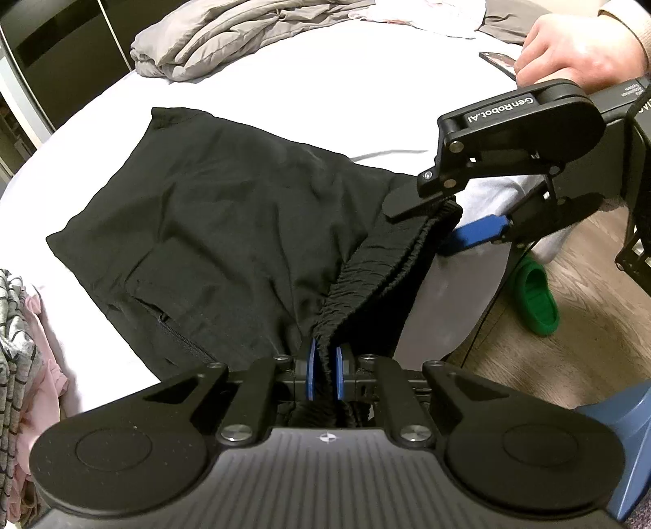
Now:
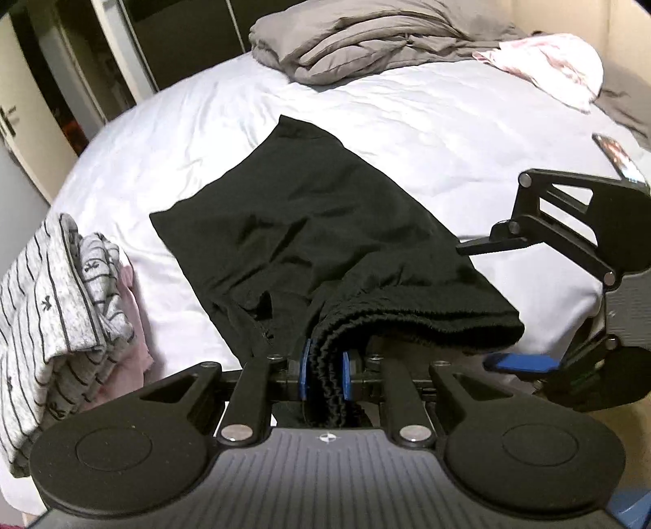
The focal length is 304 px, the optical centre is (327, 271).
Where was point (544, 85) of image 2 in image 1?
[424, 25]
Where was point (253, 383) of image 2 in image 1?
on the gripper
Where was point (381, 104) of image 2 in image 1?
[255, 76]
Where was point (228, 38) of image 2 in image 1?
[114, 64]
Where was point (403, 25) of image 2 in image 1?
[273, 2]
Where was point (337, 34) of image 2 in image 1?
[208, 25]
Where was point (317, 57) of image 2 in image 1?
[190, 52]
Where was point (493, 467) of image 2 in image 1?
on the gripper
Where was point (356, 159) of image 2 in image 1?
[226, 123]
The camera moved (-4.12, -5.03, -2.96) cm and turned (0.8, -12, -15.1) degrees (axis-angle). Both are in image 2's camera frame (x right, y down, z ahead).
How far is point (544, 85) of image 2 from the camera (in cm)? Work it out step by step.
Same point in image 1: (424, 25)
Lens distortion: too large to triangulate
Estimated depth: about 52.2 cm
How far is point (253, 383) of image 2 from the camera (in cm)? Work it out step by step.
Same point in image 1: it moves with the camera, so can't triangulate
Estimated depth: about 8.3 cm
